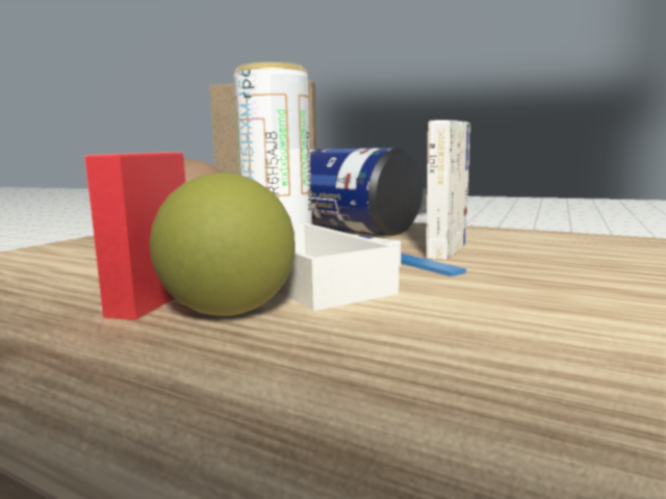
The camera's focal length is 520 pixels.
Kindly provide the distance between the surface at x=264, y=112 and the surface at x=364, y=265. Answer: 15.2 cm
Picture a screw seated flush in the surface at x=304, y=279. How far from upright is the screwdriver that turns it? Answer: 90°
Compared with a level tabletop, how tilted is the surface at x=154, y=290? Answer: 90°
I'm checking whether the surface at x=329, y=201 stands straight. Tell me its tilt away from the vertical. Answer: 10°
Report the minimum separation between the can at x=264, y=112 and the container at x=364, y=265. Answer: 2.1 cm
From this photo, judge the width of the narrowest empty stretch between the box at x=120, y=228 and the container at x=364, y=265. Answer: 3.7 cm
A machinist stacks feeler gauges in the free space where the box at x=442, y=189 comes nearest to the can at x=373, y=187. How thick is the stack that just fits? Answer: 4.9 cm
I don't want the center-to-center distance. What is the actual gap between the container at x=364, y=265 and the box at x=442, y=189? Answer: 6.7 cm
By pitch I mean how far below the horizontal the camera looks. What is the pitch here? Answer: 12°
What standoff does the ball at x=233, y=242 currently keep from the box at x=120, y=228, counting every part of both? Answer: 0.4 cm
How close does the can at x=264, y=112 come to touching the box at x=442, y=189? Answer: 9.0 cm
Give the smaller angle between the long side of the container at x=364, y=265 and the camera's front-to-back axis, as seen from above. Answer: 31°
